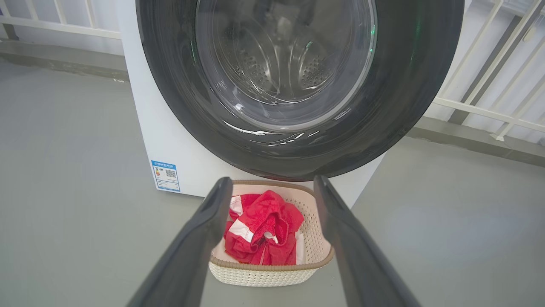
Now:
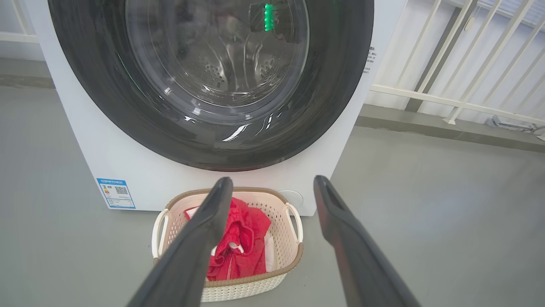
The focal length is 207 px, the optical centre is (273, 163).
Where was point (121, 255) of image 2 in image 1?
[165, 232]
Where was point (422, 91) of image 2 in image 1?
[470, 103]
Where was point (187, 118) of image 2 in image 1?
[235, 117]
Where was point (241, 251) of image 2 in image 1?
[275, 242]
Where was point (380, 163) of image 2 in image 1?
[417, 174]
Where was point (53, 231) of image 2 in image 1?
[109, 203]
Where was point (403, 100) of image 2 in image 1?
[447, 111]
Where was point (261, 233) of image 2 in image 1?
[294, 228]
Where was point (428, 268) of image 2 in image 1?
[459, 288]
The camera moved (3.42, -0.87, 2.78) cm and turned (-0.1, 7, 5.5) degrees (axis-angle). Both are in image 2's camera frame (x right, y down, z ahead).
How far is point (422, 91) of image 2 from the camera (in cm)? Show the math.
Match in image 1: (470, 103)
Lens distortion: too large to triangulate
Estimated depth ≈ 141.8 cm
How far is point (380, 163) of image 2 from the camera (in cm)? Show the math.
Match in image 1: (417, 174)
Lens distortion: small
Corrected for the turn = (417, 174) rotated by (0.1, -7, -5.5) degrees = (383, 161)
Shift in x = 383 - 380 = 3 px, too small to triangulate
Estimated depth ≈ 112.3 cm
